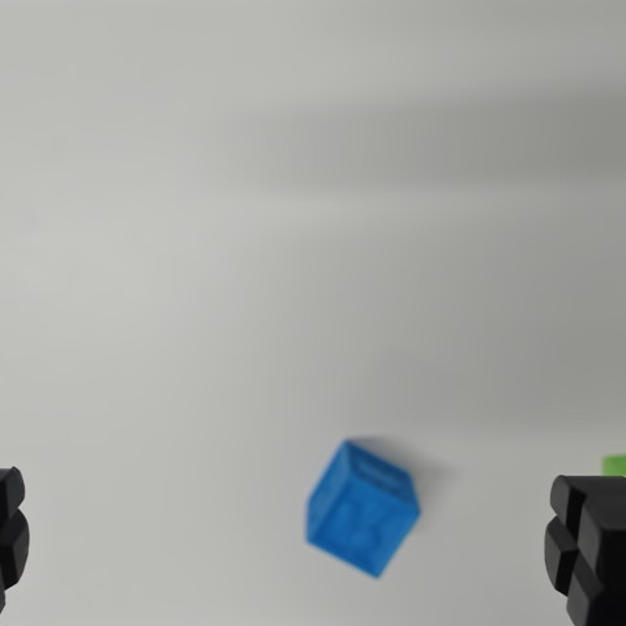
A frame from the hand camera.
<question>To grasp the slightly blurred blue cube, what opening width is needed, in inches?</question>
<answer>2.7</answer>
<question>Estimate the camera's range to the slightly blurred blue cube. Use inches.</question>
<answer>16.4</answer>
